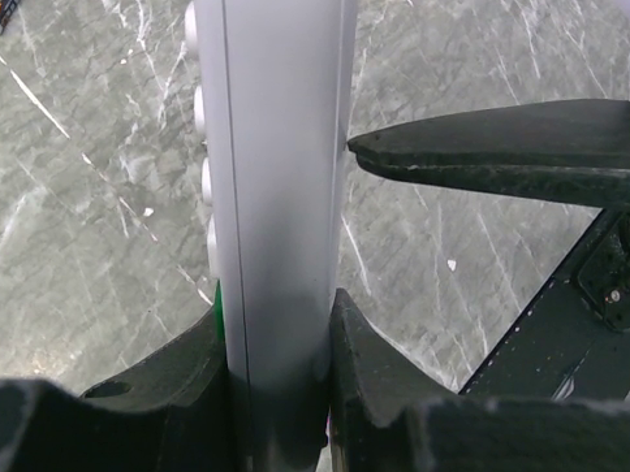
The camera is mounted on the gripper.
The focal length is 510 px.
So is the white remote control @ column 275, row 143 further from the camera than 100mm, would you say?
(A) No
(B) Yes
(A)
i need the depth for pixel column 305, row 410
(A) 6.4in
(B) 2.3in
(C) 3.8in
(C)
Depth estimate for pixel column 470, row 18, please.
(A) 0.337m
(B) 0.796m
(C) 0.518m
(C)
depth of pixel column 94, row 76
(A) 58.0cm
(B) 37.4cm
(B)
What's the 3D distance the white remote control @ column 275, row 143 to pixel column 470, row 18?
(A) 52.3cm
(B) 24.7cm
(A)
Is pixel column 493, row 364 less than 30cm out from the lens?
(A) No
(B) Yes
(A)
